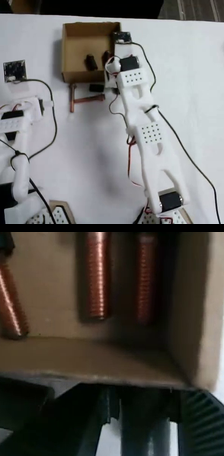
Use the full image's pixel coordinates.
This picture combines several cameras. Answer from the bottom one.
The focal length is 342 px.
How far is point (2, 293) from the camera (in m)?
0.115
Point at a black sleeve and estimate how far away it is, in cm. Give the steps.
Position in the image: (145, 441)
Edges: (121, 428), (170, 428)
Apparent size = 170 - 121 = 49 px
Real size ~ 1.7 cm
Depth = focal length * real size / apparent size = 342 * 1.7 / 49 = 11.9 cm
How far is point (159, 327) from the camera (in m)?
0.120
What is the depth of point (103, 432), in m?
0.128
